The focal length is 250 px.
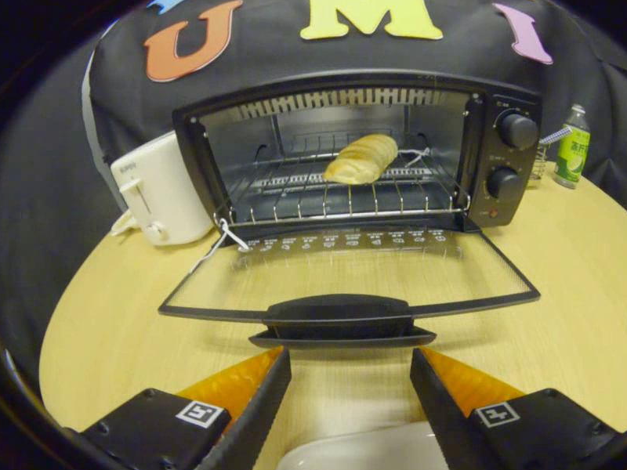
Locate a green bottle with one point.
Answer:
(573, 150)

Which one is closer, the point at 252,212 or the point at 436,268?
the point at 436,268

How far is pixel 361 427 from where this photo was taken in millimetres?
109

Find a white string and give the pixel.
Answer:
(238,240)

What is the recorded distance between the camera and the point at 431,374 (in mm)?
95

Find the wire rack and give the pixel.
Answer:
[331,195]

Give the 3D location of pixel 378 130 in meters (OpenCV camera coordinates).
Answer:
(0.105, -0.211, 0.393)

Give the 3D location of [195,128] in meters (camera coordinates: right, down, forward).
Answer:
(-0.114, -0.115, 0.196)

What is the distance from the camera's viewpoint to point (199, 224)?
312mm

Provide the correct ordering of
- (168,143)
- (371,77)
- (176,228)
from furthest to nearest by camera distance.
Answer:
1. (176,228)
2. (168,143)
3. (371,77)

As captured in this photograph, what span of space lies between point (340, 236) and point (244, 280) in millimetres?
120

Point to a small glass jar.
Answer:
(538,164)

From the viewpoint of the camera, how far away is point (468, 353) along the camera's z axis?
0.14 metres

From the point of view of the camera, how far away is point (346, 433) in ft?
0.35

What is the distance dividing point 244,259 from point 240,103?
0.19m

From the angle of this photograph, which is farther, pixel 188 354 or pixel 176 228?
pixel 176 228

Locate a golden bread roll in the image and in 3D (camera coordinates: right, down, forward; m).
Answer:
(360, 158), at (0.040, -0.079, 0.214)

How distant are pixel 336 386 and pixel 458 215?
223mm

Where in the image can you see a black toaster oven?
[504, 164]

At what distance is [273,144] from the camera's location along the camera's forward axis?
1.336 feet

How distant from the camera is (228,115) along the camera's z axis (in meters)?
0.20

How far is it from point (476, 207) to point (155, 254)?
43.4 centimetres

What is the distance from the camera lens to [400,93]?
0.557 ft
